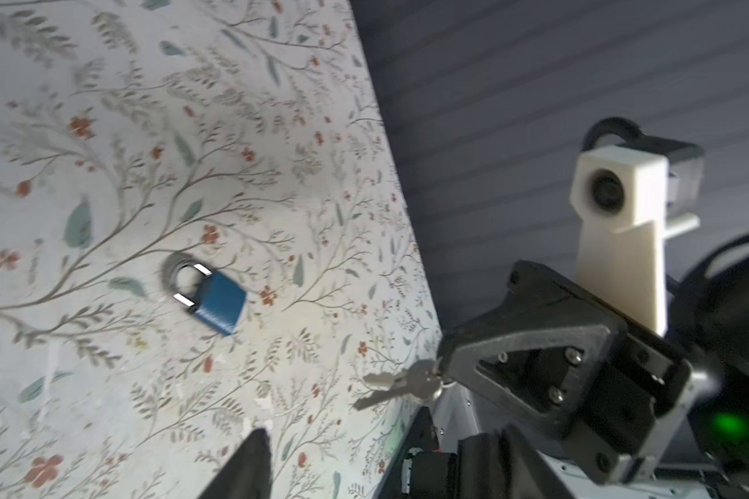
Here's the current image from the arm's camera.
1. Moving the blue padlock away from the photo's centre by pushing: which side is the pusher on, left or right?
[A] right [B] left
[A] right
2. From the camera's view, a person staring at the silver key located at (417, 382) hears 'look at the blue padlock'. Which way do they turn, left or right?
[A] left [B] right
[A] left
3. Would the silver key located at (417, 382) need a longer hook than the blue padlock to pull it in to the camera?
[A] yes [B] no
[B] no
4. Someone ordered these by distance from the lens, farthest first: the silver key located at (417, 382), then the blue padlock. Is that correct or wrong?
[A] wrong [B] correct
[A] wrong
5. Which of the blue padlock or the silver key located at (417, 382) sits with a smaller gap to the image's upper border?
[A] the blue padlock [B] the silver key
[A] the blue padlock
